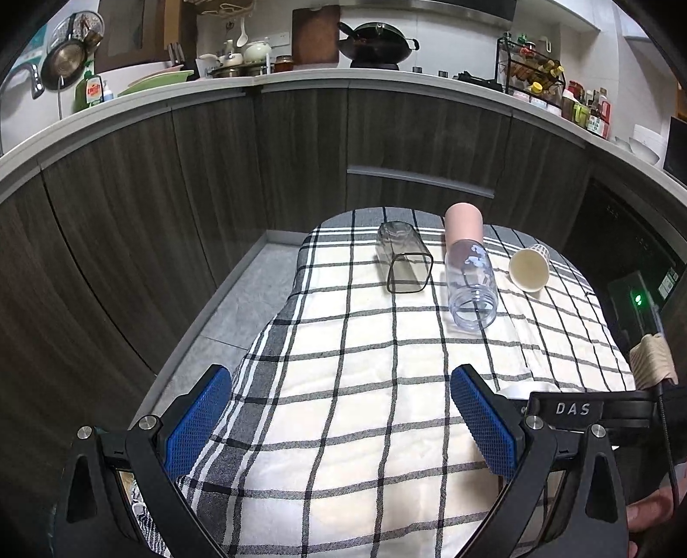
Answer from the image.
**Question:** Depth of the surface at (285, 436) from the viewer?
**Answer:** ~0.200 meters

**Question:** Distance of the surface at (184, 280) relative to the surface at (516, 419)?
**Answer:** ~0.852 meters

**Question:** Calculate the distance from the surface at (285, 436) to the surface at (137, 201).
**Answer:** ~0.614 meters

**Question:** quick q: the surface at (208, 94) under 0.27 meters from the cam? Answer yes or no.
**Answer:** no

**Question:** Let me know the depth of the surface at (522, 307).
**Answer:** ~0.332 meters

